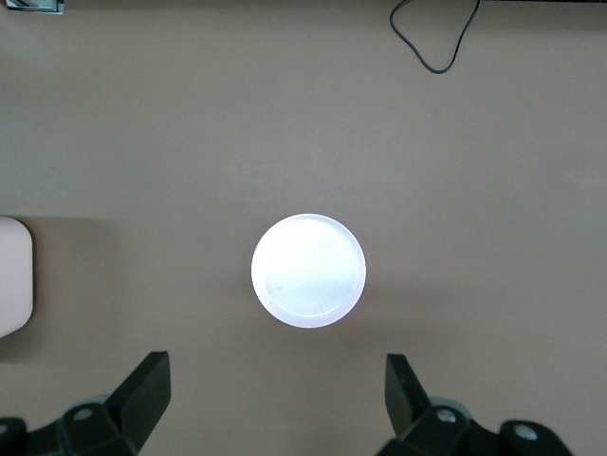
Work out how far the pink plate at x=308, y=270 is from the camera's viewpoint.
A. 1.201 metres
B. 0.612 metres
B.
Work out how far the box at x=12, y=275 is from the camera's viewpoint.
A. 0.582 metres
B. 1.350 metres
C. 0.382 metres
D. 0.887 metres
A.
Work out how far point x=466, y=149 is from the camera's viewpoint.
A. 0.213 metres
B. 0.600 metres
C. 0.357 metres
B.
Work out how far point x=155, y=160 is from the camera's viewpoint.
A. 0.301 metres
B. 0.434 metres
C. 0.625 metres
C.
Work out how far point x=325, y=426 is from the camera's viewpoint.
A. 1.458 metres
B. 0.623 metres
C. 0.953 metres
B.
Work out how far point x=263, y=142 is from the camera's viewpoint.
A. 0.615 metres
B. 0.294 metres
A.
